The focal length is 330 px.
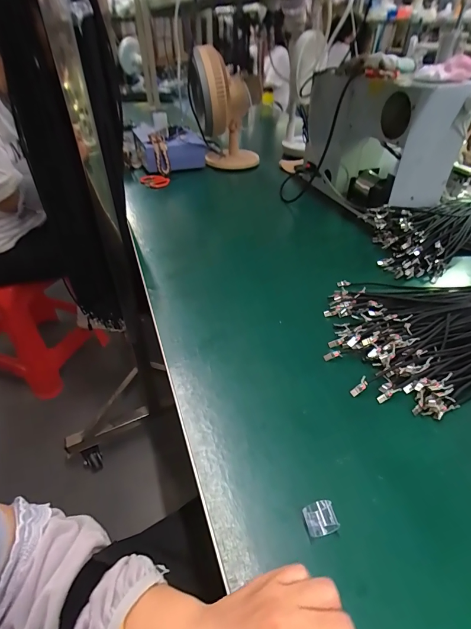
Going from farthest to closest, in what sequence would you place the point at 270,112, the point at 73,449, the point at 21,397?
the point at 270,112
the point at 21,397
the point at 73,449

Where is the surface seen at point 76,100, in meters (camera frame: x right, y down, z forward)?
(-0.548, -0.736, 1.149)

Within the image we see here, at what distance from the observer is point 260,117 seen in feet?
6.539

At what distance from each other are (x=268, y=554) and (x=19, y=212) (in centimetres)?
101.6

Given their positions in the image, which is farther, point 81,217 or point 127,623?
point 81,217

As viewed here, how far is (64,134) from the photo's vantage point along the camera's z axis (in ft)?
2.022

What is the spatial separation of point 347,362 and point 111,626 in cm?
37.2

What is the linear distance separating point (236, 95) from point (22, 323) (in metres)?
1.038

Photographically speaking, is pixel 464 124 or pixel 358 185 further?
pixel 358 185

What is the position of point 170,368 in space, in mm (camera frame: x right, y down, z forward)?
(-90, 74, 458)

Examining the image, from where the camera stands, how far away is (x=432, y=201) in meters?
0.767

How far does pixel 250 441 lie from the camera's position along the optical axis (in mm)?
380

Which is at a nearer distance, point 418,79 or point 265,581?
point 265,581

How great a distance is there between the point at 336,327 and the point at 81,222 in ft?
2.546

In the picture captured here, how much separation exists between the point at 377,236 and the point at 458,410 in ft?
1.431

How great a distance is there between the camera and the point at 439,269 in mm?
641

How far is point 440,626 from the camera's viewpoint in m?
0.262

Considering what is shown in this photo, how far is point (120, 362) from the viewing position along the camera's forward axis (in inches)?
55.15

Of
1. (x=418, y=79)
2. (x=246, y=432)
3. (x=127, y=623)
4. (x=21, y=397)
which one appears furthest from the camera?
(x=21, y=397)

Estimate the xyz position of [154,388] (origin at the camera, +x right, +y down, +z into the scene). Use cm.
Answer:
(-25.7, 23.3, 105.1)

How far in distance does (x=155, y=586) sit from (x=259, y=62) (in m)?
2.874

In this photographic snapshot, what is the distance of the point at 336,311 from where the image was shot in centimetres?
54.2

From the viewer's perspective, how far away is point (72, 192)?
2.682 feet
